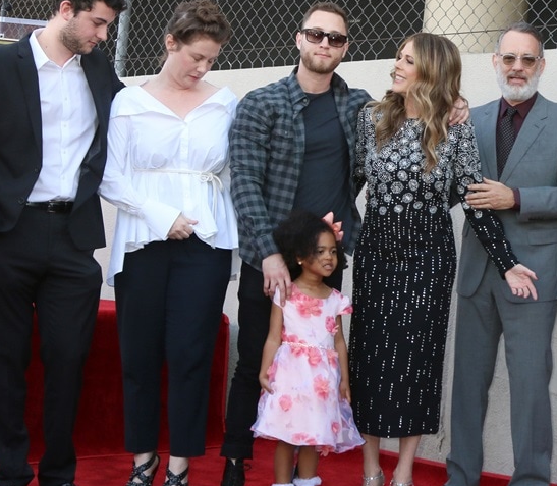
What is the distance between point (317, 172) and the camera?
3.46 meters

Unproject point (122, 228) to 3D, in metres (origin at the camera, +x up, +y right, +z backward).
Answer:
(0.05, -0.52, -3.47)

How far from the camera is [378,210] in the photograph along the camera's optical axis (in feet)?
11.2

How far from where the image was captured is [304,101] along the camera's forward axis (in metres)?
3.44

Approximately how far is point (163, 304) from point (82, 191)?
0.47 metres

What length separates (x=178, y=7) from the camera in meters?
3.48

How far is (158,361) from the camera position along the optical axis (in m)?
3.56

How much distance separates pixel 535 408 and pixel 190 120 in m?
1.53

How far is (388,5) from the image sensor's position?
31.1 ft

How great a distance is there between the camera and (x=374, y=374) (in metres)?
3.40

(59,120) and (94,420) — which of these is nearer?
(59,120)

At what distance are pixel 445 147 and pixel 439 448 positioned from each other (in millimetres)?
1506

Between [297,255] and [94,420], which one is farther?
[94,420]

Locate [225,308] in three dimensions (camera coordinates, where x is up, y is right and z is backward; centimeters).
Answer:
(-32, -26, -517)

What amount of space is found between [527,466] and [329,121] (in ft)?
4.48

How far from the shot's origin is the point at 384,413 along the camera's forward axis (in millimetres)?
3375

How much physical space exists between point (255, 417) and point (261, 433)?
0.62 ft

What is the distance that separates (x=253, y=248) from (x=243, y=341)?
335 mm

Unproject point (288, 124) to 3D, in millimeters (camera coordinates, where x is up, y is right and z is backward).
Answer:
(386, 33, -3412)

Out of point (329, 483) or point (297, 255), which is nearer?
point (297, 255)

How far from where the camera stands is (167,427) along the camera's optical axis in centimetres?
452
